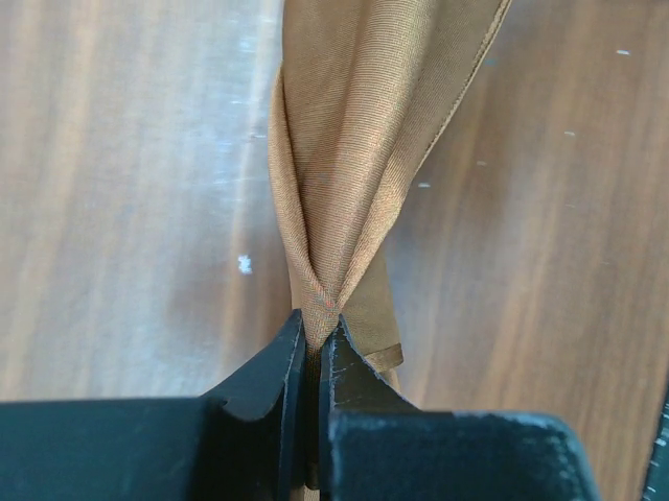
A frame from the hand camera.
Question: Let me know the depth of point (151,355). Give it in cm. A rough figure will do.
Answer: 17 cm

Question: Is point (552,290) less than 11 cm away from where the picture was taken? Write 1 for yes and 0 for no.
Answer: 0

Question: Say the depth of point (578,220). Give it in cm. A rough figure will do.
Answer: 20 cm

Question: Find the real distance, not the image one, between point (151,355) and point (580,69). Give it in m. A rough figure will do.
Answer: 0.24 m

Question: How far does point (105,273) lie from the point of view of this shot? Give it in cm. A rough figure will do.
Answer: 17 cm

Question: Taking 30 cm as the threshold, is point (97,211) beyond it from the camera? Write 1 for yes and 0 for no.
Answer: 0

